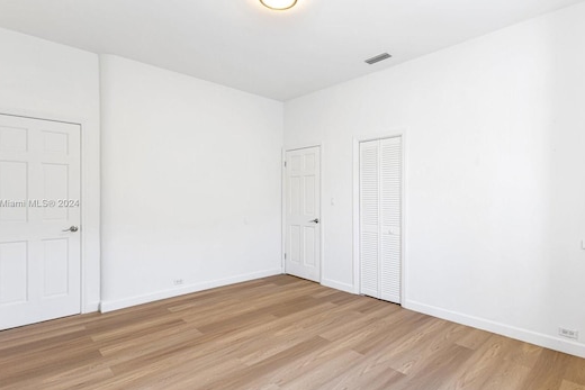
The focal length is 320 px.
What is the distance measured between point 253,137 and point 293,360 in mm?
3502

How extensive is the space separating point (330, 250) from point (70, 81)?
3.85 m

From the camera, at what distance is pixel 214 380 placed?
2268mm

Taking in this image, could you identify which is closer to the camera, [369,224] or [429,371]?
[429,371]

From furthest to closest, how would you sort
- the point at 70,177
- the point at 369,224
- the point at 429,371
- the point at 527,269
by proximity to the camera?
the point at 369,224, the point at 70,177, the point at 527,269, the point at 429,371

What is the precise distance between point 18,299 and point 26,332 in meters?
0.36

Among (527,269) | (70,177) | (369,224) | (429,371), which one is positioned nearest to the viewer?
(429,371)

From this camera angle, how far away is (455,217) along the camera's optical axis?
3378 millimetres

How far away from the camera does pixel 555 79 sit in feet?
9.14

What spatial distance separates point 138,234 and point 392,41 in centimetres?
366

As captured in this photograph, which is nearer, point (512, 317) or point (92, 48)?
point (512, 317)

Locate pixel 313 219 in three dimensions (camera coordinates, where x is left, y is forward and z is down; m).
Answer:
(-0.33, 4.96, 0.40)

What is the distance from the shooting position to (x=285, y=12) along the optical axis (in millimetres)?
2852

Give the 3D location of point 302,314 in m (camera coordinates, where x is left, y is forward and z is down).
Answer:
(-0.11, 3.56, 1.36)

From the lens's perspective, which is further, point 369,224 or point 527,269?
point 369,224

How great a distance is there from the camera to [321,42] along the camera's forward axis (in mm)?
3373

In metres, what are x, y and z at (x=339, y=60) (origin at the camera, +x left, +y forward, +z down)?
(-0.56, 3.81, -1.60)

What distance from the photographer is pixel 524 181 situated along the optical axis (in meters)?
2.92

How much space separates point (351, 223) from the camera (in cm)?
440

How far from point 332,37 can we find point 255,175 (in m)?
2.50

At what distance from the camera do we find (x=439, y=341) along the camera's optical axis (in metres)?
2.88

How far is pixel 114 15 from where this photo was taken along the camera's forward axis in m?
2.93

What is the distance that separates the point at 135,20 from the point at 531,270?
433 cm
